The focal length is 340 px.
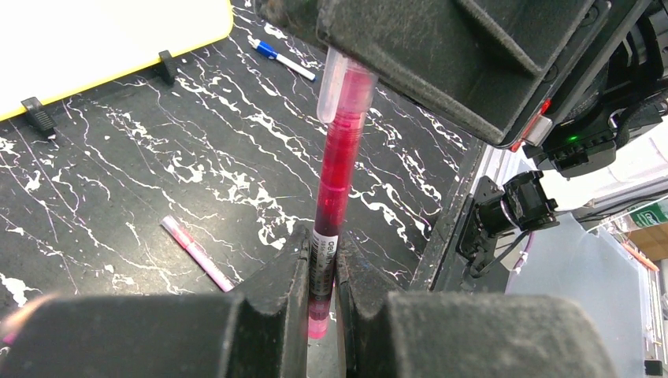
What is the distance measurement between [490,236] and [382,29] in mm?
602

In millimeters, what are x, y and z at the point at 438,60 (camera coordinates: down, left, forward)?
(-33, -28, 85)

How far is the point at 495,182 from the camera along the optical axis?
2.249ft

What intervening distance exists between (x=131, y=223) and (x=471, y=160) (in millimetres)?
605

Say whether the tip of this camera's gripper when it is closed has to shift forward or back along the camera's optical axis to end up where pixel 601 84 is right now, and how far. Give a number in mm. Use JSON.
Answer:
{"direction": "forward", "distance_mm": 37}

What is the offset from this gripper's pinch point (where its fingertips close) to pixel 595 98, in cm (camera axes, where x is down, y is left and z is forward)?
(-7.2, -15.8, 4.5)

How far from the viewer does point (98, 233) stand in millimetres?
335

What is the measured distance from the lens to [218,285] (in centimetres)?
36.5

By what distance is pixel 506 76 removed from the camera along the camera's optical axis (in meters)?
0.103

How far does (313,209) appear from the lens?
0.464 metres

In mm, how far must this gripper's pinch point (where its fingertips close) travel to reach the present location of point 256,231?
278

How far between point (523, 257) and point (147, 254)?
0.617 metres

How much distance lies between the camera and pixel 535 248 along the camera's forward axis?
66.1 cm

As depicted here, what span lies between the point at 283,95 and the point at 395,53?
1.538 feet

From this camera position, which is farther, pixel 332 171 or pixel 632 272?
pixel 632 272

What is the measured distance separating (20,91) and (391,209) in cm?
46.0

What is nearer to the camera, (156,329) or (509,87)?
(156,329)

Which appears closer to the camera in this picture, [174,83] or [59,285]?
[59,285]

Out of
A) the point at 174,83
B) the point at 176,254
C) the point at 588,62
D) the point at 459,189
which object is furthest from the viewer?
the point at 459,189

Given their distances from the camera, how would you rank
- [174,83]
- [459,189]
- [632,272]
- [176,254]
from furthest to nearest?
1. [632,272]
2. [459,189]
3. [174,83]
4. [176,254]

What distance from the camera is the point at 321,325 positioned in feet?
0.435

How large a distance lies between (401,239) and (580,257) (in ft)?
1.608

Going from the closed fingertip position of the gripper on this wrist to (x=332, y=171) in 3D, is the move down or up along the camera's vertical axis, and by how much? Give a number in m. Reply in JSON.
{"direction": "up", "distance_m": 0.024}

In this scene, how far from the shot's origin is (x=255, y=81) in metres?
0.506

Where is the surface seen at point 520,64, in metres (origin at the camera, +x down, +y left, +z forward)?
(-0.037, -0.056, 0.098)

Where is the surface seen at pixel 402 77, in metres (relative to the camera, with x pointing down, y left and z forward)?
(-0.026, -0.017, 0.078)

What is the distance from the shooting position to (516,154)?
76.7cm
